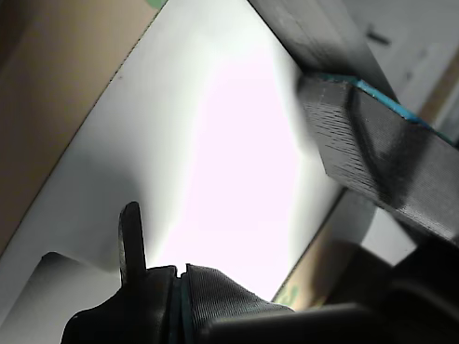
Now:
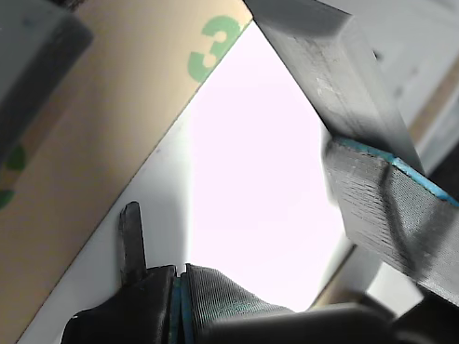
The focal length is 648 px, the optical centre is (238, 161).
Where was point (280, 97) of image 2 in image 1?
[244, 29]
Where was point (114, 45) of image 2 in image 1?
out of view
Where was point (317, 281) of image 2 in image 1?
[305, 227]
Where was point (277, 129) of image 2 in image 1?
[244, 62]
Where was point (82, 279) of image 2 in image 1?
[53, 207]
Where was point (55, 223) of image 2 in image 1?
[22, 145]
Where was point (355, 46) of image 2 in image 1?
out of view
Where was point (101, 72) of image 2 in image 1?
out of view
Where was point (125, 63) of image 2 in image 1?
out of view
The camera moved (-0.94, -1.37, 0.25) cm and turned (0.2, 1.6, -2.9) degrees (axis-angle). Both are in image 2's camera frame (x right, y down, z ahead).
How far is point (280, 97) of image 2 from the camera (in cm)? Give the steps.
In image 1: (244, 29)
Lens distortion: small
Corrected for the turn = (244, 29) rotated by (-0.2, -1.6, 2.9) degrees = (233, 31)
Disparity in y = 31 - 97 = -66 px
Pixels from centre = 31 - 161 = -130 px
Depth = (focal length × move down - pixels from centre × move ahead) / disparity = (648 × (-1.37) - (-130) × 0.25) / (-66) = (-887.76 - (-32.5)) / (-66) = -855.26 / (-66) = 13.0 cm
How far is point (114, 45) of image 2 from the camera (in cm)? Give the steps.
In image 1: out of view, so can't triangulate
Depth ≈ 8.9 cm
